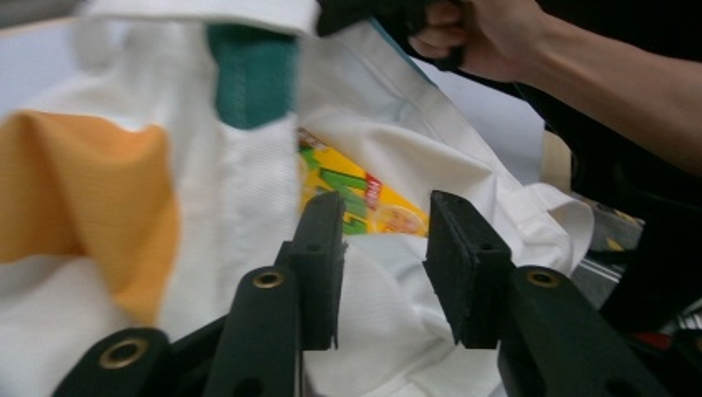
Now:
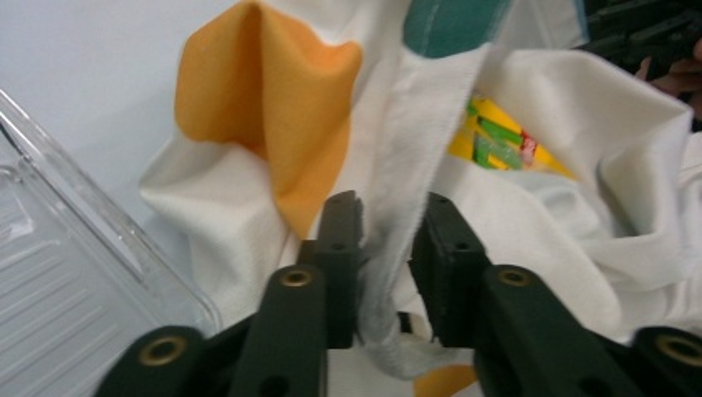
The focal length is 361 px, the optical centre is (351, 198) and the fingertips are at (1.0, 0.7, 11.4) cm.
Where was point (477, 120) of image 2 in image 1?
[319, 172]
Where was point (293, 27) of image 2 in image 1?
[81, 125]
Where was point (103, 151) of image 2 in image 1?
out of view
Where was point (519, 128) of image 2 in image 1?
[362, 171]
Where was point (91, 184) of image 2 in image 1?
out of view
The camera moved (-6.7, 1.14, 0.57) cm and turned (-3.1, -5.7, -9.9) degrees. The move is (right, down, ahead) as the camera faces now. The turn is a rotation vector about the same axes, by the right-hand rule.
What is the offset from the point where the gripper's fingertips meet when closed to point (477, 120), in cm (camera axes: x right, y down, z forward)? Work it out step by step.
Same point in image 1: (319, 172)
Lens distortion: small
With the camera's turn undone = (319, 172) rotated by (3.1, 5.7, 9.9) degrees = (361, 150)
Parallax in x = 361 − 477 = -116 px
Pixels from centre = 361 − 351 = 10 px
Depth = (focal length × move right − pixels from centre × move ahead) / parallax = (361 × (-6.7) − 10 × 0.57) / (-116) = (-2418.7 − 5.7) / (-116) = -2424.4 / (-116) = 20.9 cm
Right of the camera = (x − centre x) × depth / focal length = (477 − 351) × 20.9 / 361 = 7.3 cm
Down from the camera = (y − centre y) × depth / focal length = (120 − 198) × 20.9 / 361 = -4.5 cm
From the fingertips = (right, down, depth) − fingertips = (7.3, -4.5, 20.9) − (1.0, 0.7, 11.4) = (6.3, -5.2, 9.5) cm
Is that point where the fingertips would close? no
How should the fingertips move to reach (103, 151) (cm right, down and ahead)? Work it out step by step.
Same point in image 1: out of view, so can't triangulate
Depth ≈ 19.8 cm
Right of the camera ≈ -13.8 cm
Down from the camera ≈ -2.6 cm
From the fingertips = (right, down, depth) − fingertips = (-13.8, -2.6, 19.8) − (1.0, 0.7, 11.4) = (-14.8, -3.3, 8.4) cm
Is that point where the fingertips would close? no
